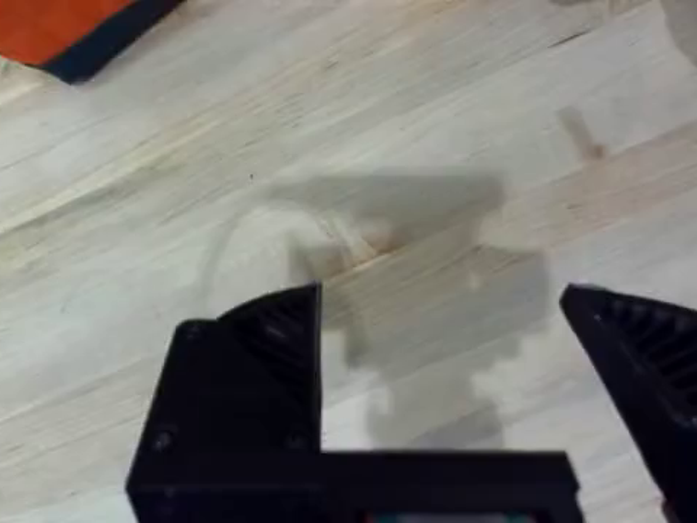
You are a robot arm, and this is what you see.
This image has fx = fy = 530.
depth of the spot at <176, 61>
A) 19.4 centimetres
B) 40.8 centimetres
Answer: B
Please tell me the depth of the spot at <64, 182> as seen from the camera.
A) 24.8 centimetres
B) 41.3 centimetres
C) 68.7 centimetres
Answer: B
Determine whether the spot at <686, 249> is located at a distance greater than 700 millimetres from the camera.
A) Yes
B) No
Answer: B
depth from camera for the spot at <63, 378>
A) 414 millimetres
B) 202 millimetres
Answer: A
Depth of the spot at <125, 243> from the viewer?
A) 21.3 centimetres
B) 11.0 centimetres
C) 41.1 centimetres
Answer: C
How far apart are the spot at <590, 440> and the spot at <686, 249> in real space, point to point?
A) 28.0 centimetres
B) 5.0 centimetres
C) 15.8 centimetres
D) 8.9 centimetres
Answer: C
